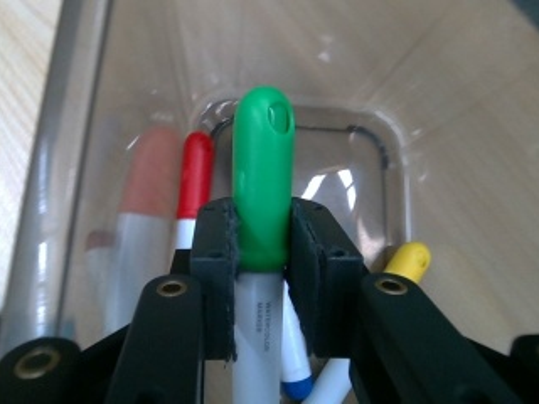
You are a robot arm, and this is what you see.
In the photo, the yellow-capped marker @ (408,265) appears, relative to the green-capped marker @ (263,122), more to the right.
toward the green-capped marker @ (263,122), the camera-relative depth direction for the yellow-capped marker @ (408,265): closer
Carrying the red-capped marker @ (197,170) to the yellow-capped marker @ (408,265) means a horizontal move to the right in the frame.
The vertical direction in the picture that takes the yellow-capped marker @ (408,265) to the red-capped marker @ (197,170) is up.
